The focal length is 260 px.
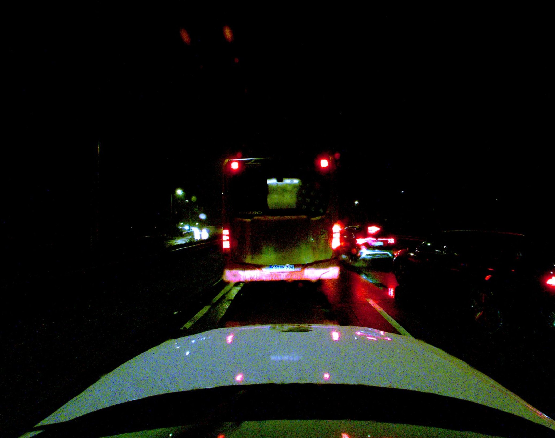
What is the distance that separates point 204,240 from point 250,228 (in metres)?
8.46

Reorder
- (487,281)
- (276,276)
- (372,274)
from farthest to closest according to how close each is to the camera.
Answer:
(372,274) → (276,276) → (487,281)

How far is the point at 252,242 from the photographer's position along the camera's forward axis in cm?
551

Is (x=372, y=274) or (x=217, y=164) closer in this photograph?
(x=217, y=164)

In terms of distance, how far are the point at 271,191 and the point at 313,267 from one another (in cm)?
182

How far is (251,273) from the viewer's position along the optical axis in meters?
5.50

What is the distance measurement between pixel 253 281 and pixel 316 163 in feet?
9.26

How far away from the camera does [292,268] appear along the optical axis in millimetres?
5470

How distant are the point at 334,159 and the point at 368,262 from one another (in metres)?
5.63

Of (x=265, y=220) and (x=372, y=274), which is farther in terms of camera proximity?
(x=372, y=274)

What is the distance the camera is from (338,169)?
18.3ft

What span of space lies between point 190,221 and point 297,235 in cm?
6004

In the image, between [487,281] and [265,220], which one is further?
[265,220]

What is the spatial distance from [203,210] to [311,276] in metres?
59.8

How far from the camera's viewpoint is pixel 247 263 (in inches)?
217

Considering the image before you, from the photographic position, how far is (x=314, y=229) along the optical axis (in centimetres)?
546

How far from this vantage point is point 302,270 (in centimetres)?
544

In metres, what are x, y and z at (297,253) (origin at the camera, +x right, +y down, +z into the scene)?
(0.43, 0.73, 5.46)

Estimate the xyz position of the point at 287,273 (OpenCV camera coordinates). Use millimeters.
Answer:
(215, 1139, 5449)

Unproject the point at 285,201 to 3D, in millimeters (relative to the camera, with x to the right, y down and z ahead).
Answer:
(178, -372, 5515)

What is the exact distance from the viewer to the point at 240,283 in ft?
17.9

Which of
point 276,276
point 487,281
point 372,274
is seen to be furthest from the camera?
point 372,274

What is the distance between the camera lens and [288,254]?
5458mm
